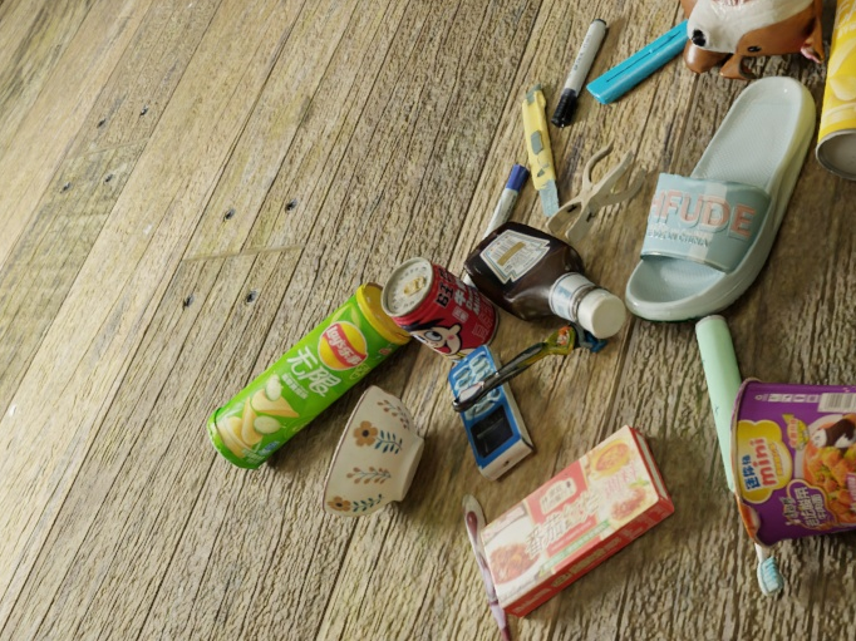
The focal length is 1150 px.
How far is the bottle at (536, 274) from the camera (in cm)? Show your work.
Edges: (477, 247), (626, 322)
Actual span across the line of sight ≈ 14.7 cm
Span in the image = √((626 - 477)² + (322 - 247)²) = 167 px
Distance = focal length · actual span / span in the image = 1150 · 14.7 / 167 = 101.2 cm
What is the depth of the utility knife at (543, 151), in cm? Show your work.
Edges: (529, 88), (548, 218)
Actual span across the line of sight ≈ 13.2 cm
Span in the image = √((548 - 529)² + (218 - 88)²) = 131 px
Distance = focal length · actual span / span in the image = 1150 · 13.2 / 131 = 115.9 cm
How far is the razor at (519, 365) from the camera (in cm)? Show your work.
Edges: (453, 408), (606, 339)
Actual span across the line of sight ≈ 14.3 cm
Span in the image = √((606 - 453)² + (408 - 339)²) = 168 px
Distance = focal length · actual span / span in the image = 1150 · 14.3 / 168 = 97.9 cm
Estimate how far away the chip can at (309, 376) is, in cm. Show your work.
Edges: (218, 452), (385, 313)
Actual span across the line of sight ≈ 21.3 cm
Span in the image = √((385 - 218)² + (452 - 313)²) = 217 px
Distance = focal length · actual span / span in the image = 1150 · 21.3 / 217 = 112.9 cm
